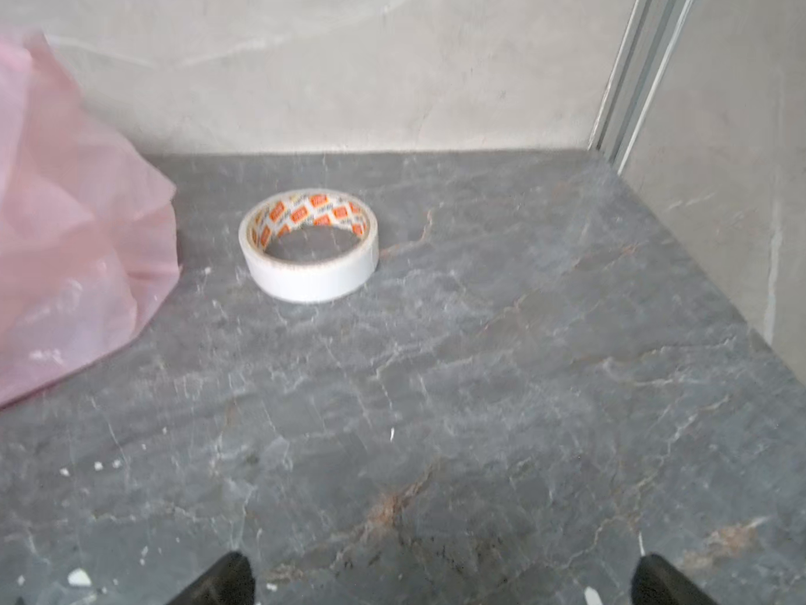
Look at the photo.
- Which way and how far, horizontally and vertically, to line the fingers up with the plastic bag @ <44, 260> in mm?
- left by 177 mm / up by 41 mm
- Could you estimate how far the plastic bag @ <44, 260> is from the camera in mm?
- 174 mm
